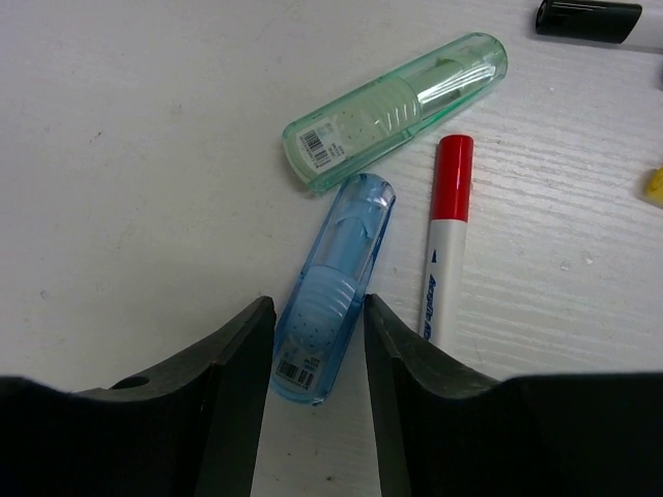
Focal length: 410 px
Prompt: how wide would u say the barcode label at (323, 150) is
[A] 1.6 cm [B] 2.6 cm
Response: A

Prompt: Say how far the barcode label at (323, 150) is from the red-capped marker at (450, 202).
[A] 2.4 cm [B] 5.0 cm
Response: B

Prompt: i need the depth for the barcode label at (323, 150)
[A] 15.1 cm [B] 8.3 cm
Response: A

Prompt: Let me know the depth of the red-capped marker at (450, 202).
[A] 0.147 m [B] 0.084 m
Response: A

